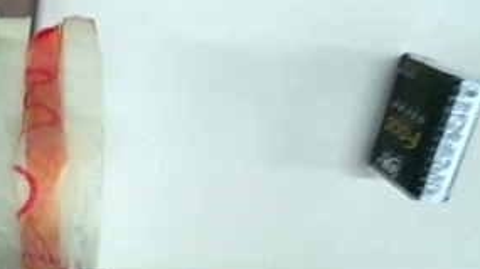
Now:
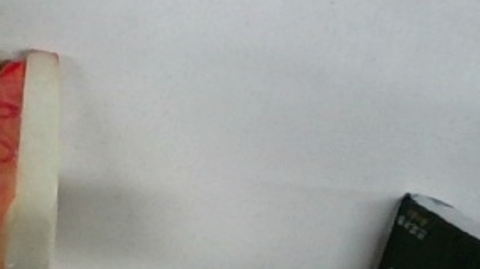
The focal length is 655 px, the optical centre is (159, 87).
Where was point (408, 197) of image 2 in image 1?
[405, 55]
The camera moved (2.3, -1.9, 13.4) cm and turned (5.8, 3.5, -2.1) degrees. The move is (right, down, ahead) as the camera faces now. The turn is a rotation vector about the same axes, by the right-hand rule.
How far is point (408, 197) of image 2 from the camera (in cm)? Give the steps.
In image 1: (405, 55)
Lens distortion: small
Corrected for the turn = (405, 55) rotated by (-5.8, -3.5, 2.1) degrees = (360, 129)
Disparity in y = 129 - 197 = -68 px
Pixels from centre = 129 - 87 = 42 px
Depth = (focal length * move down - pixels from centre * move ahead) / disparity = (655 * (-1.9) - 42 * 13.4) / (-68) = (-1244.5 - 562.8) / (-68) = -1807.3 / (-68) = 26.6 cm
